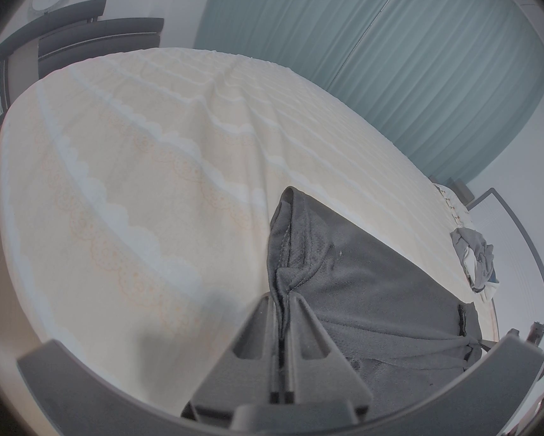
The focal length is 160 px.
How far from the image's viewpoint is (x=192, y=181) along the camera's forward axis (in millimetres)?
120

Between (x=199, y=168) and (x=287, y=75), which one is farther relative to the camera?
(x=287, y=75)

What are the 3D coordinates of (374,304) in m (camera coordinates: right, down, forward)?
(0.091, 0.078, 0.122)

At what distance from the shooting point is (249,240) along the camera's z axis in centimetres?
11.5

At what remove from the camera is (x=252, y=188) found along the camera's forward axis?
141mm

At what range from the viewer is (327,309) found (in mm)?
103

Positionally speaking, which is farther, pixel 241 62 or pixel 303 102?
pixel 241 62

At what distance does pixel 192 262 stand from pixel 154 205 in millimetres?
47

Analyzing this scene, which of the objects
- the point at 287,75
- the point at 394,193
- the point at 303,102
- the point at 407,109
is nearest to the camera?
the point at 394,193

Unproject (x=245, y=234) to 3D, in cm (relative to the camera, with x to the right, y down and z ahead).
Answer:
(-1.9, 1.2, 11.6)

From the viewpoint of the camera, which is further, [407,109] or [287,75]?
[407,109]

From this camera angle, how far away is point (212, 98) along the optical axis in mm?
200

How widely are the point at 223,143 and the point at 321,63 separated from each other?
1.561m

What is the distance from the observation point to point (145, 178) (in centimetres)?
10.2

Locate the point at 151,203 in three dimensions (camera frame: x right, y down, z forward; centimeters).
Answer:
(-8.1, -0.9, 9.7)

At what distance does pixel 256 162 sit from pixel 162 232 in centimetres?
10.8

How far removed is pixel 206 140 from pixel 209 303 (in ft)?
0.474

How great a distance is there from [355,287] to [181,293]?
0.420 ft

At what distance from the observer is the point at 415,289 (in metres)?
0.152

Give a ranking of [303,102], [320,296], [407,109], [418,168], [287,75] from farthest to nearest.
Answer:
[418,168] → [407,109] → [287,75] → [303,102] → [320,296]

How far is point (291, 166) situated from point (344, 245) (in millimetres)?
105

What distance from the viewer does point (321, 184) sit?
19.1cm

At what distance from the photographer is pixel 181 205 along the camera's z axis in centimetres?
10.6
